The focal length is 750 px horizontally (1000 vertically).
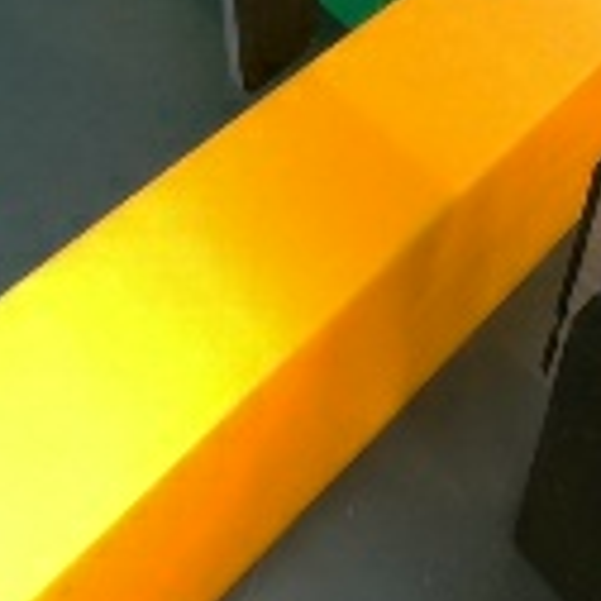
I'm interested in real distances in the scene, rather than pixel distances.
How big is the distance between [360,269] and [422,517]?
4.1cm

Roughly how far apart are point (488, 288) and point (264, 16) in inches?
2.72

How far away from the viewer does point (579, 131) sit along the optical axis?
0.468 ft

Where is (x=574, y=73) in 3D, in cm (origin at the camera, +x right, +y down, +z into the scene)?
(5.1, -3.2, 13.6)

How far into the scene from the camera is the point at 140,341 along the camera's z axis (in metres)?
0.113

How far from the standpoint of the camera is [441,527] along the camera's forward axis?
0.135 meters

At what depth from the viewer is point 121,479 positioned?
102 millimetres

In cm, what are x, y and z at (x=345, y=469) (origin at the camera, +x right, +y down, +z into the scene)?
(0.9, 2.4, 14.2)

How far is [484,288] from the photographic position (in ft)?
0.483

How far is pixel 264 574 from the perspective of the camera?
133mm

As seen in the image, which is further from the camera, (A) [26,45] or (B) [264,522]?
(A) [26,45]

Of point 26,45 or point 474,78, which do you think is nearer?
point 474,78

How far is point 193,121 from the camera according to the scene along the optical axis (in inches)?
7.56

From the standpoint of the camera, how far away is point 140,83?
7.90 inches

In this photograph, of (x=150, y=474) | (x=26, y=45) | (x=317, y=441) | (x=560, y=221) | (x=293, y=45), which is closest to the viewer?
(x=150, y=474)

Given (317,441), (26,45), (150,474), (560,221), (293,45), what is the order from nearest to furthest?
(150,474)
(317,441)
(560,221)
(293,45)
(26,45)

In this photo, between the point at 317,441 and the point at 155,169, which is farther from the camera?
the point at 155,169

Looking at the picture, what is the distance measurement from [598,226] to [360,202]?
0.124ft

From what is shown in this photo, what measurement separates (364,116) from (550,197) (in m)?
0.043

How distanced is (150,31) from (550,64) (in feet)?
0.382

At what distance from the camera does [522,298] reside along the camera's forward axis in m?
0.158

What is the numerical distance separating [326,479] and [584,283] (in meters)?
0.052

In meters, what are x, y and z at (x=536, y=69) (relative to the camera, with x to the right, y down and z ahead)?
(0.044, -0.032, 0.136)
